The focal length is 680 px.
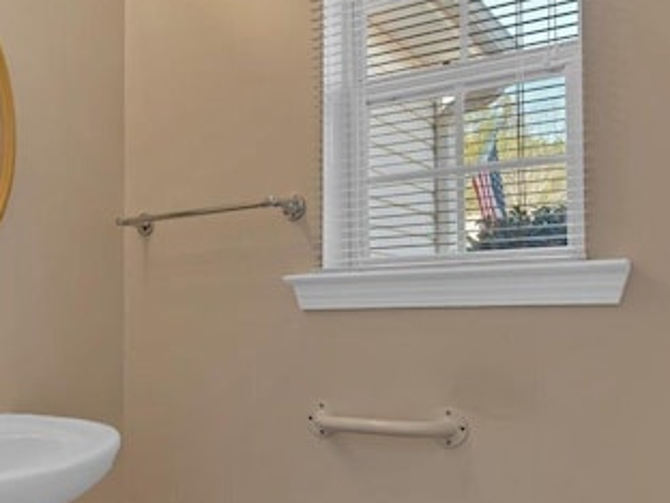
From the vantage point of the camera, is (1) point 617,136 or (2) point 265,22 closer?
(1) point 617,136

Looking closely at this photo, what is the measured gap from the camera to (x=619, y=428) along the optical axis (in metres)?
1.23

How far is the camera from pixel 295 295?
164cm

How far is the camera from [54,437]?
1.48 meters

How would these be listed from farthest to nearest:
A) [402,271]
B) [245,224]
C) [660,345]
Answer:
[245,224], [402,271], [660,345]

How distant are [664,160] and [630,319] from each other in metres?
0.30

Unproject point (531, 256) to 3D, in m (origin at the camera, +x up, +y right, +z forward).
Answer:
(-0.01, 0.40, 1.38)

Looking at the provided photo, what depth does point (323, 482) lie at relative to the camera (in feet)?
5.13

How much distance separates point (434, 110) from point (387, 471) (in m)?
0.82

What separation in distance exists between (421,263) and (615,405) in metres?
0.50

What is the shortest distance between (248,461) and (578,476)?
0.82m

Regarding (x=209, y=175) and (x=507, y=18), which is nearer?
(x=507, y=18)

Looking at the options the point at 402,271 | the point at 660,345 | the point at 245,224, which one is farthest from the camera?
the point at 245,224

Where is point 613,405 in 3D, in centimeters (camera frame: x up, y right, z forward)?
(-29, 53, 124)

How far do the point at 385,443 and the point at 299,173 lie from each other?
0.66 metres

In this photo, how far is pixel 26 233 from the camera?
5.73ft

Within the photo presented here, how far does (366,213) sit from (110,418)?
36.3 inches

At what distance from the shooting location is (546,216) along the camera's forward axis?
1396 millimetres

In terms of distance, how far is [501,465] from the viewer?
4.41 feet

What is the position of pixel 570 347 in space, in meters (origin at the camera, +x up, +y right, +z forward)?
(-0.19, 0.46, 1.29)

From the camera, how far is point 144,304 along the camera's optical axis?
1926 millimetres

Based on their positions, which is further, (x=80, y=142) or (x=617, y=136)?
(x=80, y=142)

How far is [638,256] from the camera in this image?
1.25 meters
